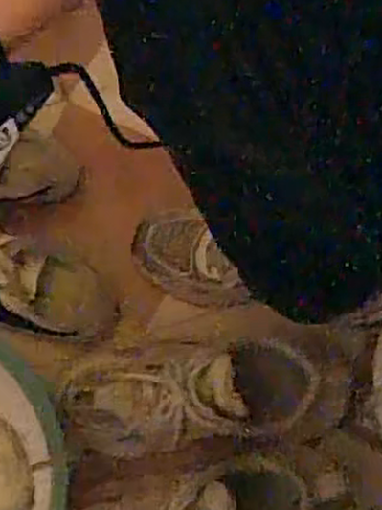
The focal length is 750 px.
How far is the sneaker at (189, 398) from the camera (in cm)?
72.5
